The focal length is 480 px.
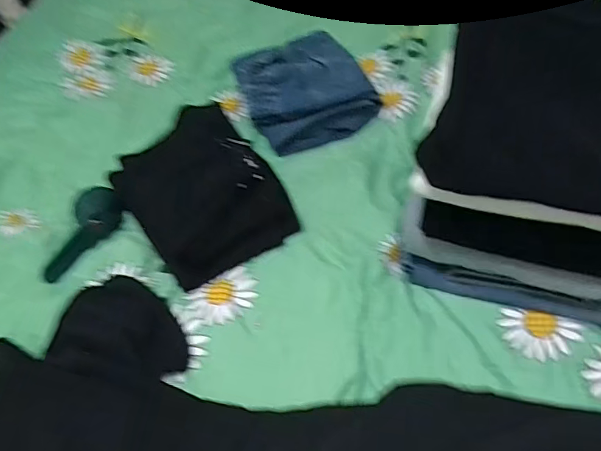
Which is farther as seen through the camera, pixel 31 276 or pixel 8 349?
pixel 31 276

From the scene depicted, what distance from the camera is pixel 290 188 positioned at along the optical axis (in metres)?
0.77

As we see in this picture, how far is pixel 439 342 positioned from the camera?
61.2 cm

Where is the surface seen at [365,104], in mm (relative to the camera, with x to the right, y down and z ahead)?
(114, -210, 828)

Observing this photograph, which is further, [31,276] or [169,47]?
[169,47]

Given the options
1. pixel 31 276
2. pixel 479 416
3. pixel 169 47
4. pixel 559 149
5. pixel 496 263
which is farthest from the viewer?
pixel 169 47

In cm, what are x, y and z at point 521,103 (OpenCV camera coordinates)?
(22.3, -12.3, 46.9)

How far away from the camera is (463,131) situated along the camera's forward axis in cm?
49.5

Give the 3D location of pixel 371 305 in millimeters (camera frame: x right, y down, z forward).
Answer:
(96, 108, 644)

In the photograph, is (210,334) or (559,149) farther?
(210,334)

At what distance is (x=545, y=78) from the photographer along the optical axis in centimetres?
45.8

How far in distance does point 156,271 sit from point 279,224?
0.19m

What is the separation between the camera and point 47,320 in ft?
2.21

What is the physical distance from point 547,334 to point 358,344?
24.3 cm

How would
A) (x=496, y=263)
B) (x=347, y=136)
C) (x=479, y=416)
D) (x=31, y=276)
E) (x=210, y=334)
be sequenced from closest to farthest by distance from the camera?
(x=479, y=416), (x=496, y=263), (x=210, y=334), (x=31, y=276), (x=347, y=136)

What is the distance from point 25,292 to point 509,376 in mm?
670

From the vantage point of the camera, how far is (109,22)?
41.89 inches

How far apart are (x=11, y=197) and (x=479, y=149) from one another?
718 millimetres

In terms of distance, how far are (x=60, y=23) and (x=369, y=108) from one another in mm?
716

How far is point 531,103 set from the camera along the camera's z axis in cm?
46.5

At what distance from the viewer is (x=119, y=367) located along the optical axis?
2.053 feet

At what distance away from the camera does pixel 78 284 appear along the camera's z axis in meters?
0.71

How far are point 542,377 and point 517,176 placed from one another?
266mm
